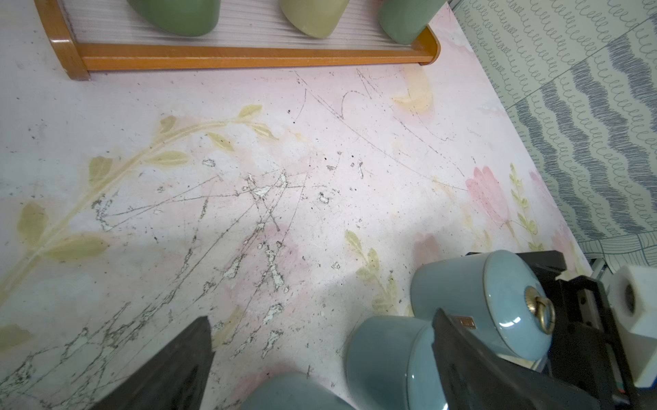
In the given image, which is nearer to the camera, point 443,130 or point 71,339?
point 71,339

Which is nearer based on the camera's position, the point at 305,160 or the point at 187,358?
the point at 187,358

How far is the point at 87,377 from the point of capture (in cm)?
13.1

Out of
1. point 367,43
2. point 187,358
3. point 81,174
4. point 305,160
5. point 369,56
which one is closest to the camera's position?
point 187,358

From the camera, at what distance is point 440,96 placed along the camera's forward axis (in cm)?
43.1

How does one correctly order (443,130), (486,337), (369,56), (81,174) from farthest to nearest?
(443,130) → (369,56) → (486,337) → (81,174)

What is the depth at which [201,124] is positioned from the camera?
20.8 cm

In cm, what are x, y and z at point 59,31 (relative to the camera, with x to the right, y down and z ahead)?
(-16.8, -10.0, 14.6)

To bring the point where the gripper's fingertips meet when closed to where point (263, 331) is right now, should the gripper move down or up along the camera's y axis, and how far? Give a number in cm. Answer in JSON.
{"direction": "down", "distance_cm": 4.5}

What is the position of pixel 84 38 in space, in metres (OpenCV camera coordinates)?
(-0.193, -0.121, 0.185)

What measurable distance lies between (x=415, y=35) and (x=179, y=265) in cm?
44.8

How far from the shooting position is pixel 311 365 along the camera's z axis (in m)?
0.184

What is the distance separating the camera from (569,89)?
0.520 metres

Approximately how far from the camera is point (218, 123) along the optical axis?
216 mm

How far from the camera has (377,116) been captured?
326mm

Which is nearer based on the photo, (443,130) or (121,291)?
(121,291)

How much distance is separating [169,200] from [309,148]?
13.9 centimetres

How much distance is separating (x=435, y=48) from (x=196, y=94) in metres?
0.400

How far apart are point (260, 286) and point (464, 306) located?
17.3 cm

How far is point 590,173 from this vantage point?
51.7cm

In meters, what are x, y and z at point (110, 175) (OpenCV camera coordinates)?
(-0.154, -0.016, 0.166)

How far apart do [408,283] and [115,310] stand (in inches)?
9.88

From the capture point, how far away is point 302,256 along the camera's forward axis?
0.690 ft

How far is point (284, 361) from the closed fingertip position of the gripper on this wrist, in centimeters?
10.9

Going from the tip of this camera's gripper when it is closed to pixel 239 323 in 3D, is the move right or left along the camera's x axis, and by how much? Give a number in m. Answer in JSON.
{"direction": "left", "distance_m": 0.063}

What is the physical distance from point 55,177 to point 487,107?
26.41 inches

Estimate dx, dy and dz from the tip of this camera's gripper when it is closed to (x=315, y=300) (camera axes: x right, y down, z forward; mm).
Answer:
(-8, 33, 107)
